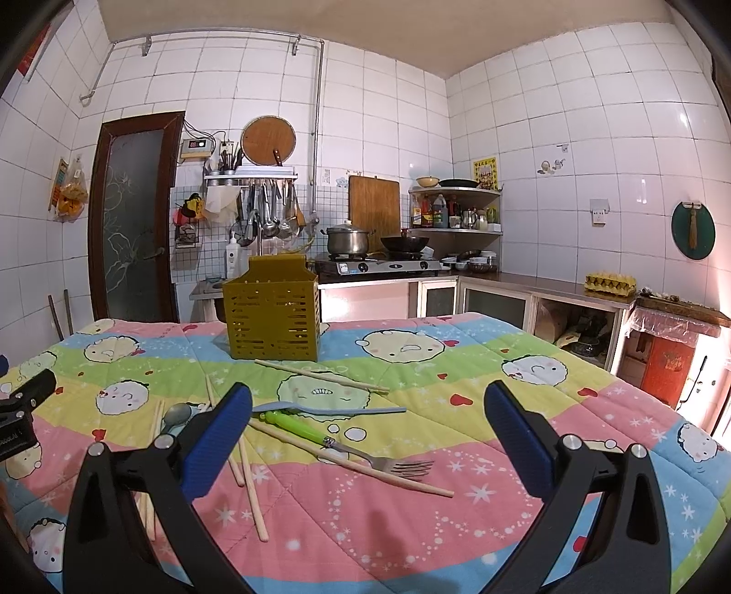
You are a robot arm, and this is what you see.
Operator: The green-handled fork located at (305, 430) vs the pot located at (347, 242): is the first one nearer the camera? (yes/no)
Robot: yes
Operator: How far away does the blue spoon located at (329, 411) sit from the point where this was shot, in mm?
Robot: 289 mm
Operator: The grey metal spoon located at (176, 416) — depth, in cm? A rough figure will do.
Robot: 24 cm
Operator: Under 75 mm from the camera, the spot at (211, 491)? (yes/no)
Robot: no
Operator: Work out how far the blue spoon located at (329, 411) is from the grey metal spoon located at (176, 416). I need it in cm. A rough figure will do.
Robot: 18 cm
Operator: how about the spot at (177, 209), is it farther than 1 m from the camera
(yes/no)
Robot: yes
